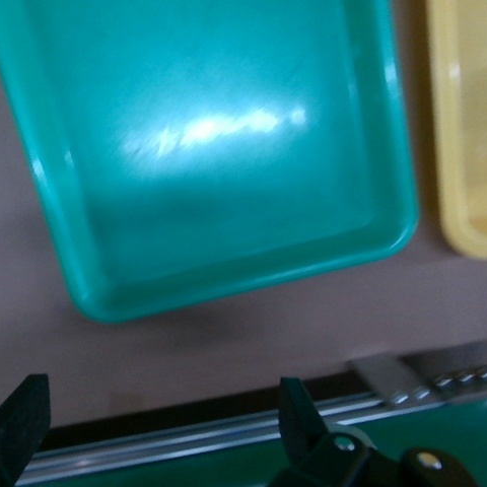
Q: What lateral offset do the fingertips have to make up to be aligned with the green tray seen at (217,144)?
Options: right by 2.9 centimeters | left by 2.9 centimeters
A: right by 2.9 centimeters
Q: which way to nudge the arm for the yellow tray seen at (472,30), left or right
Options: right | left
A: right
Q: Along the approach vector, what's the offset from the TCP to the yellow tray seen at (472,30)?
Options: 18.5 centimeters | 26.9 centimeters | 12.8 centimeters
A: 12.8 centimeters
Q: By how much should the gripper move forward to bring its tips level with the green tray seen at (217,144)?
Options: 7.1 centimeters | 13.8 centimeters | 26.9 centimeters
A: 13.8 centimeters
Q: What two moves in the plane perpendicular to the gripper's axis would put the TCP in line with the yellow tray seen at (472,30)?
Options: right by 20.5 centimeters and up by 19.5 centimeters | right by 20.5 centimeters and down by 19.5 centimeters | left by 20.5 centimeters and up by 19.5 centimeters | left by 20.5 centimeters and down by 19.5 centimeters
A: right by 20.5 centimeters and up by 19.5 centimeters
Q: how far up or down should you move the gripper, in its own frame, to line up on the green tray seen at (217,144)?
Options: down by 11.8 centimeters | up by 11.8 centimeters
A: up by 11.8 centimeters
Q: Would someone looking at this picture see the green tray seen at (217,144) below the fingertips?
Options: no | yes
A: no
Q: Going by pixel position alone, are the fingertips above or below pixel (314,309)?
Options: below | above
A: below
